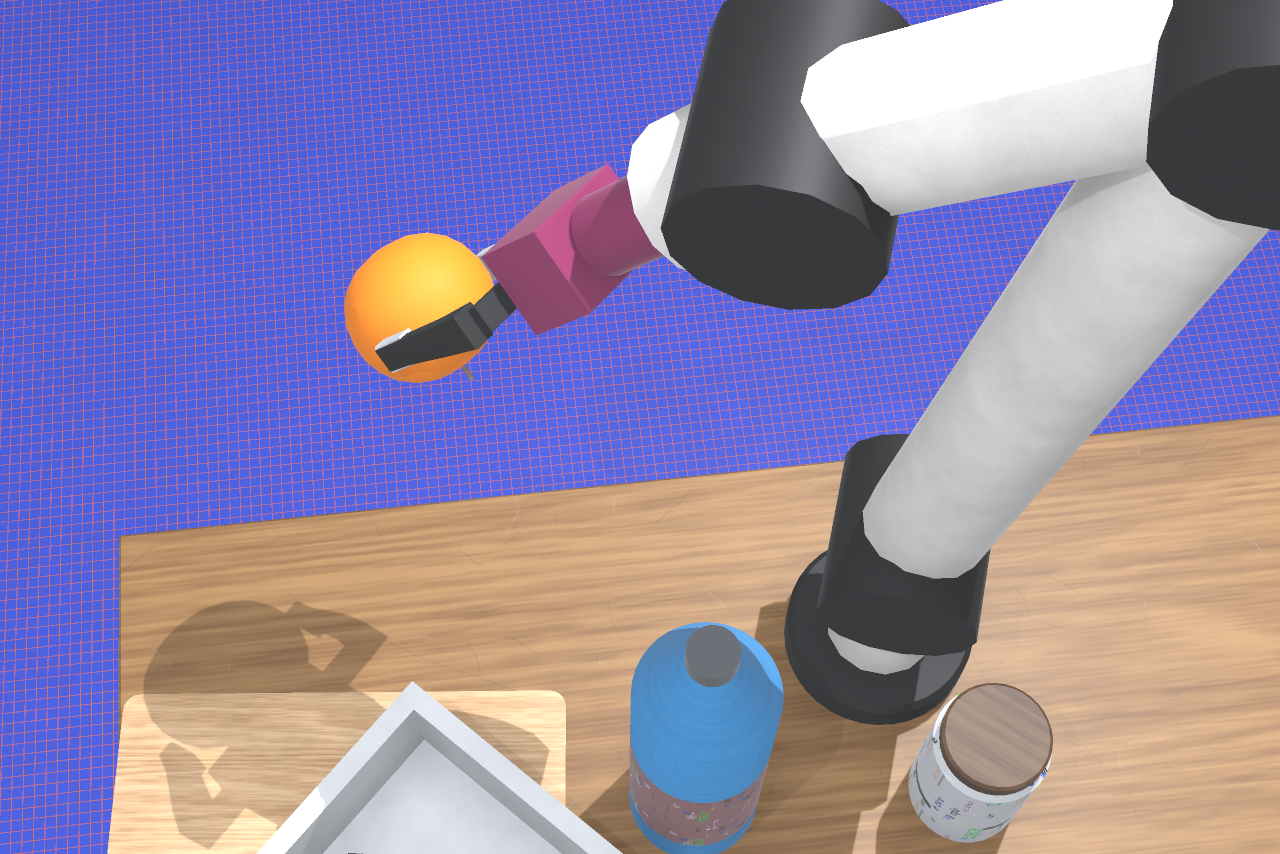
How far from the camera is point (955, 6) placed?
2.387m

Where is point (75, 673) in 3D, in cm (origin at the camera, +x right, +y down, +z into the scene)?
(-60.5, 26.4, 200.0)

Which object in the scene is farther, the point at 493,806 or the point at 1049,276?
the point at 493,806

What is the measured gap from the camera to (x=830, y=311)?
86.46 inches

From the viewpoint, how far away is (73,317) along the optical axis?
2183mm

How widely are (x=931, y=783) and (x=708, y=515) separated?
271mm

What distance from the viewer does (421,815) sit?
1271 mm

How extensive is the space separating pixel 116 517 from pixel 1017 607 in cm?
112.6

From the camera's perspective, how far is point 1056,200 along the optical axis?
89.14 inches

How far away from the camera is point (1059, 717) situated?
1.309 m

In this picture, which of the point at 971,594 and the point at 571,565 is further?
the point at 571,565

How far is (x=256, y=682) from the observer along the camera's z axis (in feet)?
4.313

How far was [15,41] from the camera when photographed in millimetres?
2350

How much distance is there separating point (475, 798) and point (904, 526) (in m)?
0.388

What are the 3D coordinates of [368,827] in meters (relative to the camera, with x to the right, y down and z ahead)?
(-0.184, 0.272, 1.268)

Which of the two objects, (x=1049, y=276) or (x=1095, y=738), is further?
(x=1095, y=738)

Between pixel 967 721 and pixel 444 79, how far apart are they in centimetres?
139.3
